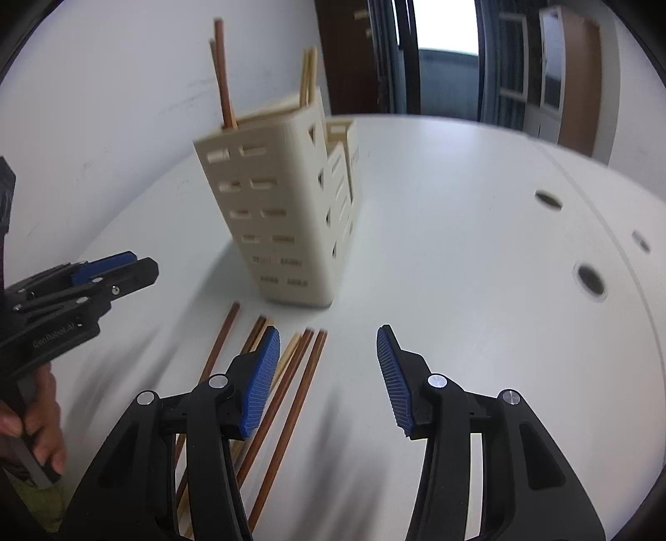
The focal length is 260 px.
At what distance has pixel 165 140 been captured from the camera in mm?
664

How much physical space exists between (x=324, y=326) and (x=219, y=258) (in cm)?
17.0

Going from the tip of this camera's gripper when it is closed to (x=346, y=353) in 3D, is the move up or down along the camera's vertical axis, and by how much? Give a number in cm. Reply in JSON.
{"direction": "down", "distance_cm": 2.7}

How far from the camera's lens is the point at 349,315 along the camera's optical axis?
22.1cm

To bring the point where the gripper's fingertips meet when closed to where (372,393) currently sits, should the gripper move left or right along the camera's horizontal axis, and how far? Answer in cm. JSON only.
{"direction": "right", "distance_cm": 2.8}

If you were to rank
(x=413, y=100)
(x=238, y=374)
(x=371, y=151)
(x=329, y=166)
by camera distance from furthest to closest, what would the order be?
(x=413, y=100), (x=371, y=151), (x=329, y=166), (x=238, y=374)

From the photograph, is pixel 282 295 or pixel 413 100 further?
pixel 413 100

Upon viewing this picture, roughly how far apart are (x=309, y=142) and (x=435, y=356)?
0.589ft

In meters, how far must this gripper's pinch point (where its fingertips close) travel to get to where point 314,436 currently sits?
0.083

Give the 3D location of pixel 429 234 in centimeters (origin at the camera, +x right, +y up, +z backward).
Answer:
(11.3, 4.7, -28.1)

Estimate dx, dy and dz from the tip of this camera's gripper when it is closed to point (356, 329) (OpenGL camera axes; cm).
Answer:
(1.9, -1.0, -8.2)

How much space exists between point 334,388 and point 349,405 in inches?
0.71

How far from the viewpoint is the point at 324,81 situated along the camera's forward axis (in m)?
1.638

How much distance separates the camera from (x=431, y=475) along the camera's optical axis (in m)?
0.044

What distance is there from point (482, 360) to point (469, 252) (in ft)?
0.419

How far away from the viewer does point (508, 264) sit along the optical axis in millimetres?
234

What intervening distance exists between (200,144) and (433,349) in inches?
8.87

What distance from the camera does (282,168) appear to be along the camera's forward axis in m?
0.135

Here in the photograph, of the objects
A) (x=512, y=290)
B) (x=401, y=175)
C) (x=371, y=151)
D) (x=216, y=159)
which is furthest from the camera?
(x=371, y=151)

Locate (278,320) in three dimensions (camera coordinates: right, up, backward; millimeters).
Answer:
(-49, -42, -227)

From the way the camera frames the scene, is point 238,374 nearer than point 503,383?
Yes

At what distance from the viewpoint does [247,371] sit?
8.6 cm

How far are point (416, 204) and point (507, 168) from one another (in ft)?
0.881

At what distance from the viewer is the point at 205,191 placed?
456mm

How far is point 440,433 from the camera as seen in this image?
56 millimetres

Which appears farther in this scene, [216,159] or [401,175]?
[401,175]

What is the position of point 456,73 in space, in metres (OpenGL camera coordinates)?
(1.382, 2.236, -1.917)
